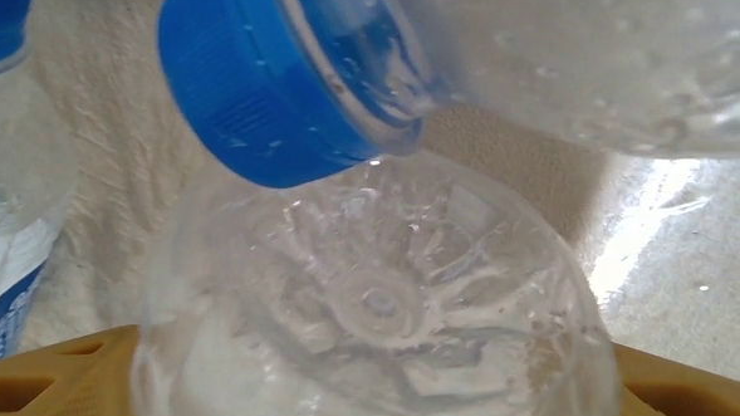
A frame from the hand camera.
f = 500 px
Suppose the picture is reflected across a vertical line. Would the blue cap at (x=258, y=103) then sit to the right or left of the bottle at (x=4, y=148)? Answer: Left
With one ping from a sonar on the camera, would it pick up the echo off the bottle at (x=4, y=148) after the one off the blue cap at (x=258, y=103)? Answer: Yes
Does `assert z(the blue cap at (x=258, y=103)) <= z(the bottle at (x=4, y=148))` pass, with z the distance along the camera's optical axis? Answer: Yes
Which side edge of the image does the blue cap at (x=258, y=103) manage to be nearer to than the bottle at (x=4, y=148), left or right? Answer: Right
